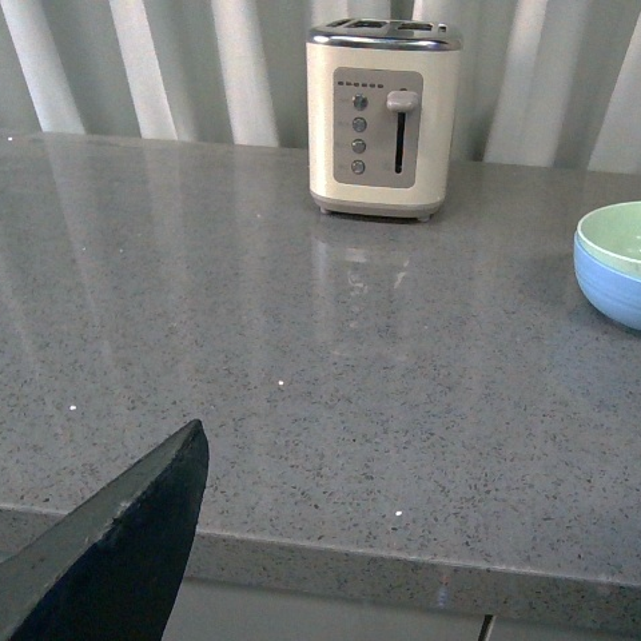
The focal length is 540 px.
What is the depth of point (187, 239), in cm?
52.8
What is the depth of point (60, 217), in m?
0.574
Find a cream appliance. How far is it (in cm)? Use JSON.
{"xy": [382, 76], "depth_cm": 48.9}
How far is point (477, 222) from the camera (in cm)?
59.5
